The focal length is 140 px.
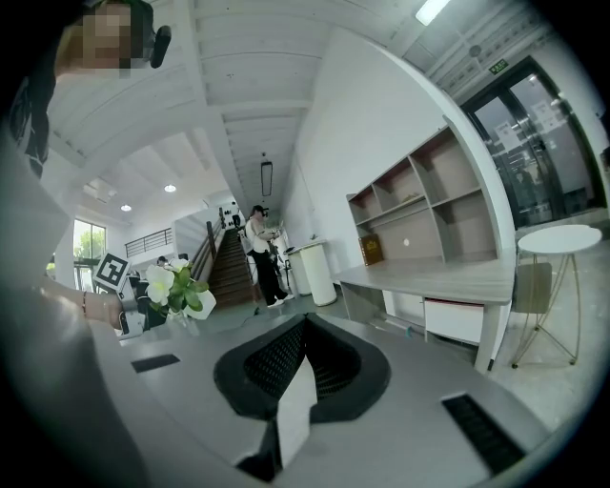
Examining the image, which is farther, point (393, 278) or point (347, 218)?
point (347, 218)

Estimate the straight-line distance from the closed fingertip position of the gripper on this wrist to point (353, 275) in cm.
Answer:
84.3

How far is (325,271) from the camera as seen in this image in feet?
5.48

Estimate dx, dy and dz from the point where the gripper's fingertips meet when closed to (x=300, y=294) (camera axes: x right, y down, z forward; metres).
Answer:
(-0.082, 0.824, 2.210)

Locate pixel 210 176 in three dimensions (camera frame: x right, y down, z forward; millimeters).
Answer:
(-2481, -1702, 3136)

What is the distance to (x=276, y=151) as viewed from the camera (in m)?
2.37

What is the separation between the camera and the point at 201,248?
3334 mm

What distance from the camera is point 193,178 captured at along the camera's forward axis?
114.99 inches

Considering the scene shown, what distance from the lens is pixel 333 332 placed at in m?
0.08

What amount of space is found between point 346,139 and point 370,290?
130.0 cm

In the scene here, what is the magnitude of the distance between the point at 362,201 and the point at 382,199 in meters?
0.32

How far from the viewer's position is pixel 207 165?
2.73m

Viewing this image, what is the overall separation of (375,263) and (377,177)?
2.049ft

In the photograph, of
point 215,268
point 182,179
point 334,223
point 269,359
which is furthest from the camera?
point 215,268

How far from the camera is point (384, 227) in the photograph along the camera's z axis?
0.99m

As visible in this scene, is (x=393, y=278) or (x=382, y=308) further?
(x=382, y=308)

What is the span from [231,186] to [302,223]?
1683 millimetres

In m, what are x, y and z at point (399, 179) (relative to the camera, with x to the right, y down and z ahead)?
(0.587, -0.394, 0.768)

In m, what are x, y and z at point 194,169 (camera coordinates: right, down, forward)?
(-2.606, -1.721, 2.666)

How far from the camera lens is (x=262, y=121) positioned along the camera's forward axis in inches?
65.33

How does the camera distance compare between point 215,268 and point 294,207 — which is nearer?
point 294,207

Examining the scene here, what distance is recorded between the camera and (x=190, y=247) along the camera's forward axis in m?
2.89

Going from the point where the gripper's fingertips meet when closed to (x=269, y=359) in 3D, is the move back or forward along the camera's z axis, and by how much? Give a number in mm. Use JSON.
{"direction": "back", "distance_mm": 42}

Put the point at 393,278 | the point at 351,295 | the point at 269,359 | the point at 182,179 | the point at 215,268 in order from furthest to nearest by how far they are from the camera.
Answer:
the point at 215,268, the point at 182,179, the point at 351,295, the point at 393,278, the point at 269,359

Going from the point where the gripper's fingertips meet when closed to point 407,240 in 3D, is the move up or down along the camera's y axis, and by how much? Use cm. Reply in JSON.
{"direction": "up", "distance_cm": 6.5}

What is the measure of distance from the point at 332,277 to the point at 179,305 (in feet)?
3.03

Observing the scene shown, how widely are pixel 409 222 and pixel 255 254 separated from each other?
1.82 meters
